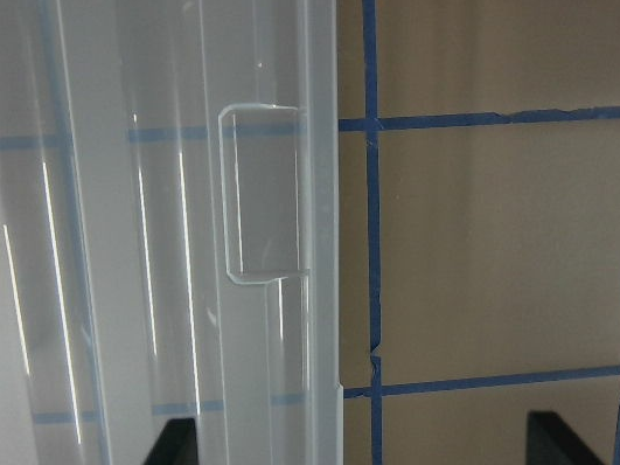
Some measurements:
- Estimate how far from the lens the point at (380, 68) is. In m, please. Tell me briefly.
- 0.429 meters.
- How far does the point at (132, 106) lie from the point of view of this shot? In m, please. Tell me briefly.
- Looks like 0.423 meters.
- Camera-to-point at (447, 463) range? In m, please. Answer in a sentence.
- It's roughly 0.519 meters from the lens.
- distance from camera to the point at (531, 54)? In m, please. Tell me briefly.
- Maybe 0.434 meters.
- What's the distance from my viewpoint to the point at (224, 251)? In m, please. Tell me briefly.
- Roughly 0.455 meters from the viewpoint.
